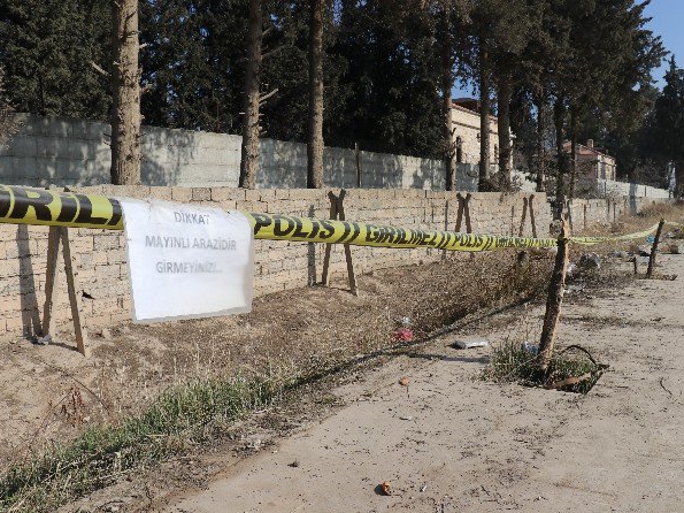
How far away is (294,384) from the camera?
5366 millimetres

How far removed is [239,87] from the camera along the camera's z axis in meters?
29.1

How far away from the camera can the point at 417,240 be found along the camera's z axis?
19.8 ft

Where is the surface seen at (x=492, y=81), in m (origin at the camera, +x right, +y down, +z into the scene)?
(5.68, -6.61, 26.83)

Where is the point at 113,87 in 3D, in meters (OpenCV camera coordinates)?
(-3.47, -2.55, 10.88)

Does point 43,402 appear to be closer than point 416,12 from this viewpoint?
Yes

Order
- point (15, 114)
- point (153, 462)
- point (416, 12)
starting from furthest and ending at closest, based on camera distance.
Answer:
point (416, 12) → point (15, 114) → point (153, 462)

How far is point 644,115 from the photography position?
130ft

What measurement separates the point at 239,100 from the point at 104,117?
610 cm

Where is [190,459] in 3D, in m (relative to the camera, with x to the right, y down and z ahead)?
(-0.76, 1.02, 3.61)

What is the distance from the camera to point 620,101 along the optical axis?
3713cm

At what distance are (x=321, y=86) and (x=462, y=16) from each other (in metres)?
5.24

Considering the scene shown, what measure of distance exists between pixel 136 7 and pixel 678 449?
32.3 feet

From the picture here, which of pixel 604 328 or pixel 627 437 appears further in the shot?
pixel 604 328

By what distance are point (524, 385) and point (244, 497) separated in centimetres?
257

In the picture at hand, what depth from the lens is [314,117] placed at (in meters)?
17.2

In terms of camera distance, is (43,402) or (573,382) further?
(43,402)

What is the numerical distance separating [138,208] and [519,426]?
2.51 m

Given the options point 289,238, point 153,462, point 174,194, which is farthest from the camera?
point 174,194

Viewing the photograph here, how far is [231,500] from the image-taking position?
3179 millimetres

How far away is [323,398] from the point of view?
4647mm

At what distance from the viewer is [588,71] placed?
31383 mm

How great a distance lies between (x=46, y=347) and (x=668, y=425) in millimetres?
6240
